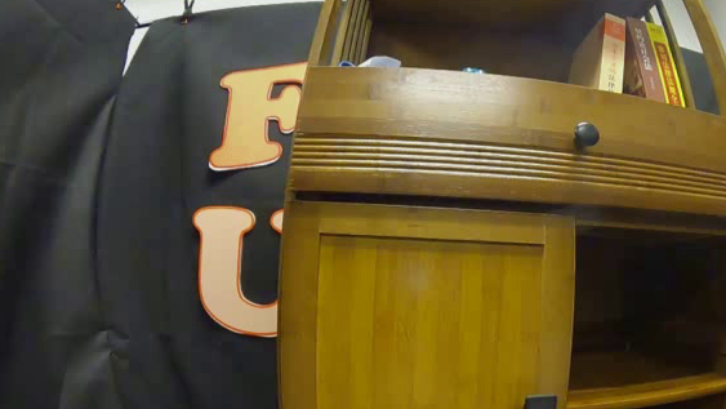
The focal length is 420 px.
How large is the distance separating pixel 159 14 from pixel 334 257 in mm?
1336

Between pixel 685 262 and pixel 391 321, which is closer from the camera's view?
pixel 391 321

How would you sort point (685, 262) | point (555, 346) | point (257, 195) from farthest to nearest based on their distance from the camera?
point (257, 195)
point (685, 262)
point (555, 346)

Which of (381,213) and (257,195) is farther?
(257,195)

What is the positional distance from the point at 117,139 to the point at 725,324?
1296 millimetres

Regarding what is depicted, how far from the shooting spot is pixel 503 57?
0.730 m

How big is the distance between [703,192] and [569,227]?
0.551ft

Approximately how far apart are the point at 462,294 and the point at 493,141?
156mm

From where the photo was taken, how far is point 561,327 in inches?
12.72

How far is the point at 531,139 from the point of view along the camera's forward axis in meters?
0.347

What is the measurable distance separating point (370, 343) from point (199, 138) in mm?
807

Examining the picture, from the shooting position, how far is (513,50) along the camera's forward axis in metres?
0.730

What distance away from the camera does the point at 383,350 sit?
0.329 meters

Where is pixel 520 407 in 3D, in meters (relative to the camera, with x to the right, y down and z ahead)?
(0.137, 0.207, 0.310)

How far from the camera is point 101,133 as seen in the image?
0.917 metres

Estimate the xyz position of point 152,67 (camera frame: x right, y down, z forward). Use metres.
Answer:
(-0.591, -0.434, 0.981)

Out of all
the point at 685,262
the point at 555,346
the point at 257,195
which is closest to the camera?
the point at 555,346

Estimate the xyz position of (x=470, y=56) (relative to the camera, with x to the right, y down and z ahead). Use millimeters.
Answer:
(193, -330, 732)

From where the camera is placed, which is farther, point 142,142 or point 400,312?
point 142,142

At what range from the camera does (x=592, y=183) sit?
33.3cm

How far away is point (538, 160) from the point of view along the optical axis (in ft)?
1.123

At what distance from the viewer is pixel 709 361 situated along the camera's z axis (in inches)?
14.91

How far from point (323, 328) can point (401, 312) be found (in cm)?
6.9
